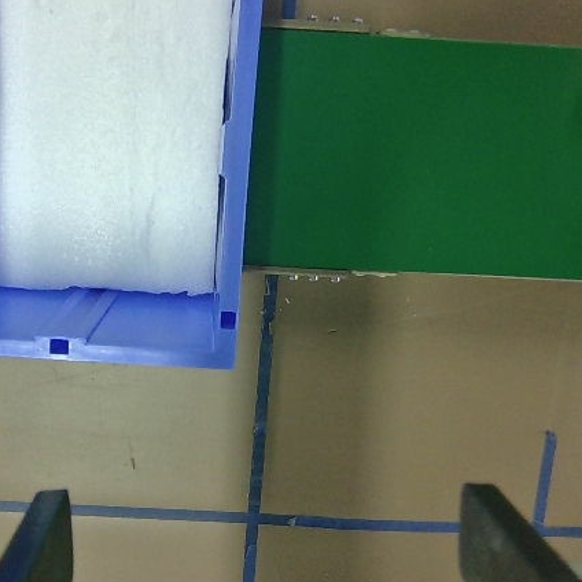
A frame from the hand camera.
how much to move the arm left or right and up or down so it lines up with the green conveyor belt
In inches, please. right 4.5 inches, then up 4.2 inches
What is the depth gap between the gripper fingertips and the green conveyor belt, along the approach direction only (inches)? approx. 10.4 inches
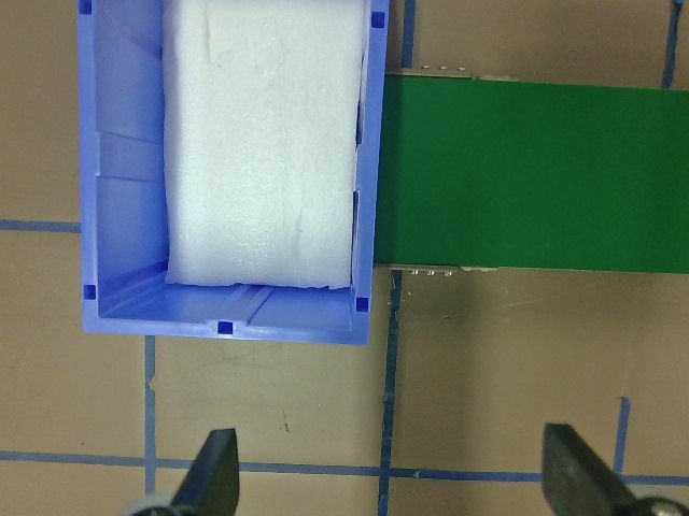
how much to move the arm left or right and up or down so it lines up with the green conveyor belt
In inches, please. right 4.5 inches, then up 3.9 inches
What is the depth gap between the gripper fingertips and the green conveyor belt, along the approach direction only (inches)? approx. 10.1 inches
